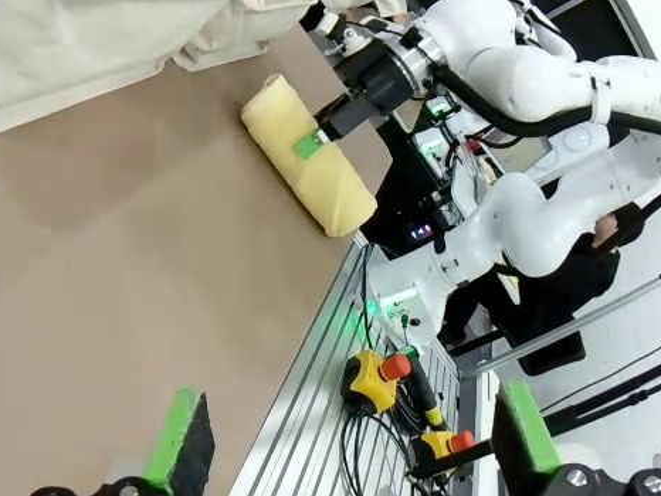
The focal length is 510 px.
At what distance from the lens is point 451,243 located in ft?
3.271

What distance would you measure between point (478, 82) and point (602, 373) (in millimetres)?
2473

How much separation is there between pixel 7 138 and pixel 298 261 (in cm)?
34.7

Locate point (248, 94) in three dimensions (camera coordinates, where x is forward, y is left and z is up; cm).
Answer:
(68.0, 11.3, 21.1)

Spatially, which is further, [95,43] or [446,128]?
[446,128]

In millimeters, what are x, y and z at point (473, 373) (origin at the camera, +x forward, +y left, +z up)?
(1259, -365, -322)

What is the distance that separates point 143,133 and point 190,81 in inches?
5.63

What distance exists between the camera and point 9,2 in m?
0.252

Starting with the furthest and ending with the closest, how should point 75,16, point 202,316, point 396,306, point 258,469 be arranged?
point 396,306, point 258,469, point 202,316, point 75,16

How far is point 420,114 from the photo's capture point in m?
2.306

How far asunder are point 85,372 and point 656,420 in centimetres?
241.4

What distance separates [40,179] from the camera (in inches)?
13.32

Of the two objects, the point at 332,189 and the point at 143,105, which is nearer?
the point at 143,105

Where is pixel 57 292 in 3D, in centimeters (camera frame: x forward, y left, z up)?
(31.1, 18.4, -2.9)

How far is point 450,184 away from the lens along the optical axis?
2.187 m

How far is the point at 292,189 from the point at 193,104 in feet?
0.553

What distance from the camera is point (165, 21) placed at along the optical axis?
1.289 ft

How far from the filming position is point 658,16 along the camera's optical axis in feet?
9.845

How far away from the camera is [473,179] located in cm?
249.0

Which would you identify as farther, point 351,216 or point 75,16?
point 351,216

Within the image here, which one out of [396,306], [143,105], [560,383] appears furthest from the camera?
[560,383]

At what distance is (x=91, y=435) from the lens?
0.282 metres

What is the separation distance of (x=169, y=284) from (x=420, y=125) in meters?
1.966
